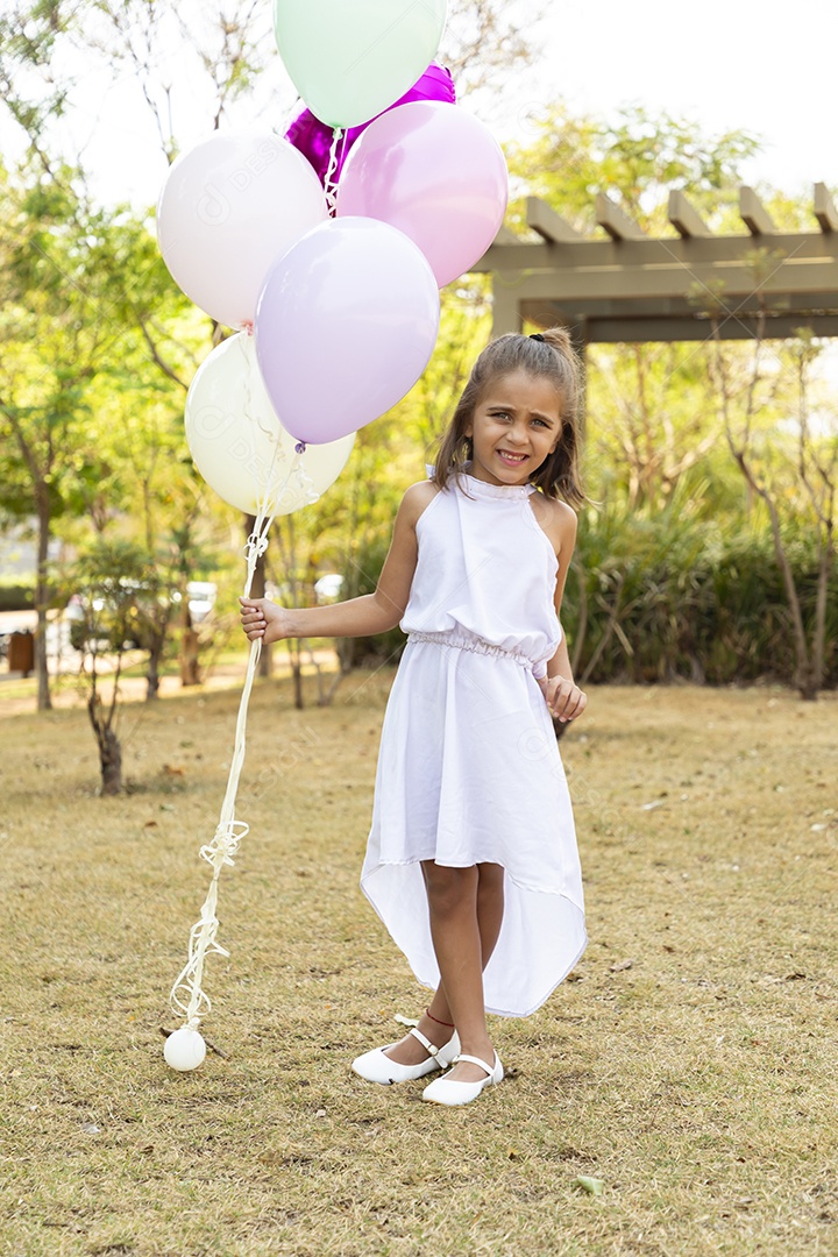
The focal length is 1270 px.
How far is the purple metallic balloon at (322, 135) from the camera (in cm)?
273.4
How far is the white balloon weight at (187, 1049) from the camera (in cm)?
248.4
